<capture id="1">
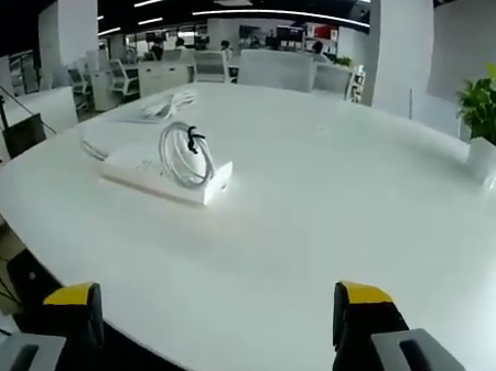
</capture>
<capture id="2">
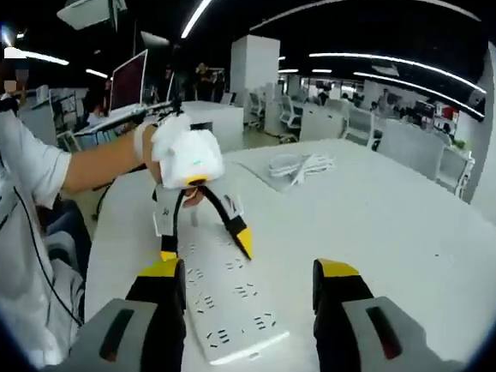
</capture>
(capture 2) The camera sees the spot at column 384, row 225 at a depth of 31.3 centimetres.
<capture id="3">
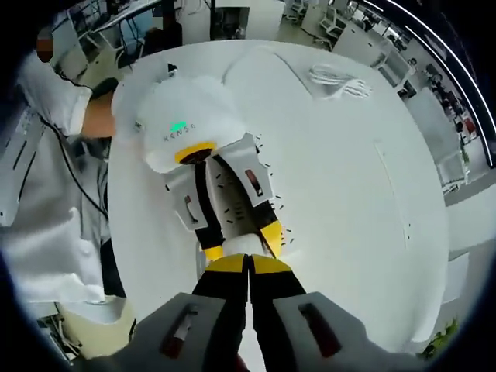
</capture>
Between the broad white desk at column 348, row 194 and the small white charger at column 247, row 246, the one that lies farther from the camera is the broad white desk.
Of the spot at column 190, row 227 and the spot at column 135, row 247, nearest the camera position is the spot at column 190, row 227.
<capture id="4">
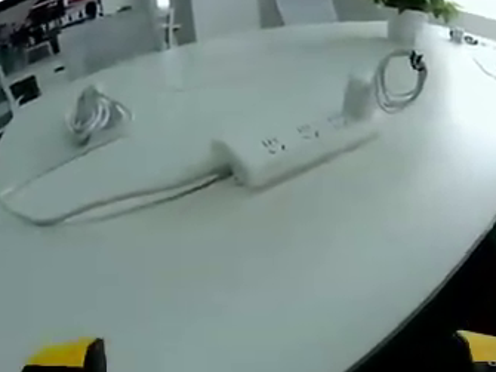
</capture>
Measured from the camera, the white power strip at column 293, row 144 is 31.7 centimetres away.
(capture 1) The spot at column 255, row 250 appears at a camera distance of 24.2 centimetres.
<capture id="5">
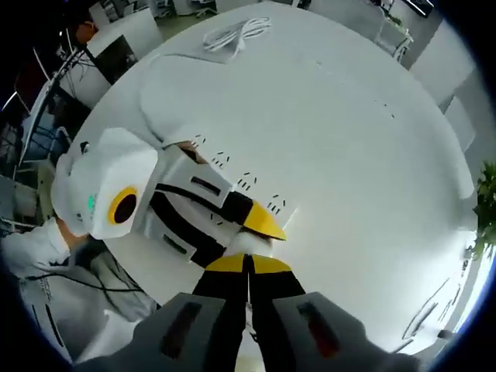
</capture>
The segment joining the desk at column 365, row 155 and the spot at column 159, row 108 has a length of 38.9 centimetres.
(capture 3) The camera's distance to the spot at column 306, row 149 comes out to 27.0 centimetres.
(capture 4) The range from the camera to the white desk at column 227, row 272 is 22.9 centimetres.
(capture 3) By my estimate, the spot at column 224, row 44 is 36.0 centimetres from the camera.
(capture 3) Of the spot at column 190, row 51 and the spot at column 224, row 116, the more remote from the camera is the spot at column 190, row 51.
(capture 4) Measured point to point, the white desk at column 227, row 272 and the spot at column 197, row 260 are 2.8 centimetres apart.
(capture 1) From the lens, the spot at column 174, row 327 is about 15.9 centimetres away.
